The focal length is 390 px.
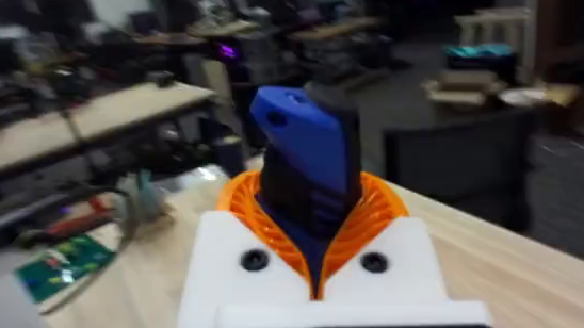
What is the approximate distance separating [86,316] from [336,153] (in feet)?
2.17

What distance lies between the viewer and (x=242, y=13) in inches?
184.08

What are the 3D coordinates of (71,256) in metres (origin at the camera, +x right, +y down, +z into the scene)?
(-0.448, 0.188, 0.813)

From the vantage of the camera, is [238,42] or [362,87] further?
[362,87]

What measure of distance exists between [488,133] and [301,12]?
412.6cm

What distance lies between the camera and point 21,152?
2.01m

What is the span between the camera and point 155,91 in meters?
2.54

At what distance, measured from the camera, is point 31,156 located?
1945mm

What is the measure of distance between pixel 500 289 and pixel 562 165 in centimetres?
239.4

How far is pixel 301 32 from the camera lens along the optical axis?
469.6cm

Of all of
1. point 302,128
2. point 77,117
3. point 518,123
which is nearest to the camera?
point 302,128

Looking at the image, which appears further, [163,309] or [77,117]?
[77,117]

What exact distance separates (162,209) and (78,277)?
20.0cm

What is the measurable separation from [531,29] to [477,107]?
71.5 centimetres

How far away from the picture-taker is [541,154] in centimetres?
259.9

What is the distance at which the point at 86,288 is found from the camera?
2.377ft

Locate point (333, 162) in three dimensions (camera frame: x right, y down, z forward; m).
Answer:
(0.017, -0.001, 0.159)

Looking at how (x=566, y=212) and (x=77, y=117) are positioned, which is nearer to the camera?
(x=566, y=212)

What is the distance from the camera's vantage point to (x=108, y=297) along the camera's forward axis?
687mm

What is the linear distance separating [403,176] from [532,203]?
1.40 m

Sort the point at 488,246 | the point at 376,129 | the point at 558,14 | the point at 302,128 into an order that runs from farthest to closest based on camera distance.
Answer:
the point at 376,129 → the point at 558,14 → the point at 488,246 → the point at 302,128

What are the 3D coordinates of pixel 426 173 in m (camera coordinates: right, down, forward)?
(0.418, 0.028, 1.196)

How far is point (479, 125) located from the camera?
44.86 inches
